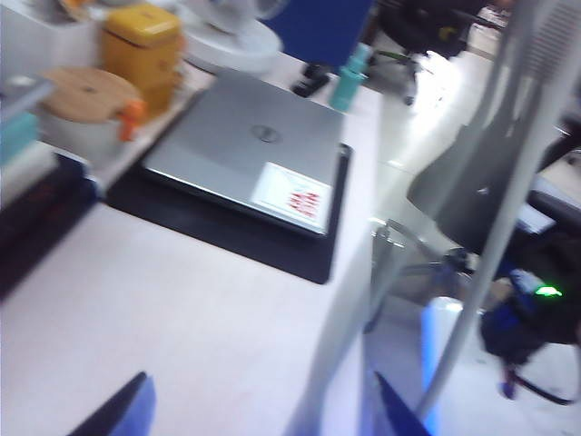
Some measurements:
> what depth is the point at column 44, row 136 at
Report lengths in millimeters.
The distance from the camera to the point at column 44, row 136 is 437 mm.
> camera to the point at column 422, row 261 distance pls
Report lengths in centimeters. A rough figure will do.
From where the picture was taken, the point at column 422, row 261 is about 161 cm away.
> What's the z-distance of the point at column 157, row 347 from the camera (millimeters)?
From where the picture was taken, the point at column 157, row 347 is about 353 mm away.
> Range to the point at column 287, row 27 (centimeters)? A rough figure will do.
Looking through the camera, the point at column 287, row 27 is about 243 cm away.
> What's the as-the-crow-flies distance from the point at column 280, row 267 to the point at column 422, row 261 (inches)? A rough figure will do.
The actual distance between the point at column 280, row 267 and the point at column 422, row 261 is close to 50 in.
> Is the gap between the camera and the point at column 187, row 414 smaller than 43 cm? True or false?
true
